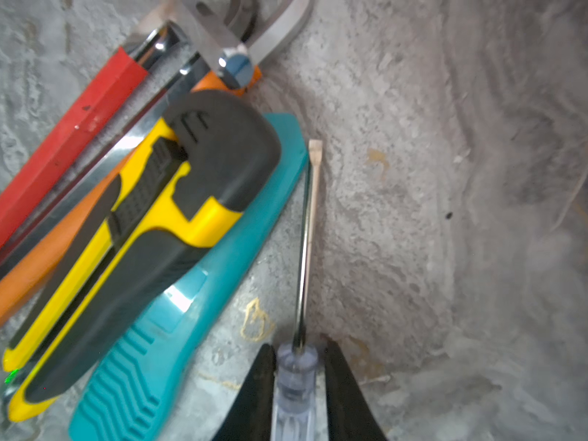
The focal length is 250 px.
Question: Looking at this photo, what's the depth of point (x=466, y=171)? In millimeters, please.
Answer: Depth: 85 mm.

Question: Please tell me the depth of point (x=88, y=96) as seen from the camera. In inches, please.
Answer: Approximately 3.4 in.

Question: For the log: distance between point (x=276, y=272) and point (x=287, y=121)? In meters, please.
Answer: Somewhere around 0.053 m.

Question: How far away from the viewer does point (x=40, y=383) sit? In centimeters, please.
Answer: Roughly 8.9 cm from the viewpoint.

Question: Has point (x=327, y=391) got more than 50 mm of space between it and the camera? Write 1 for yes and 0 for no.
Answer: 1

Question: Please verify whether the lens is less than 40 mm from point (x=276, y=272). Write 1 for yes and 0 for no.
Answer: 0

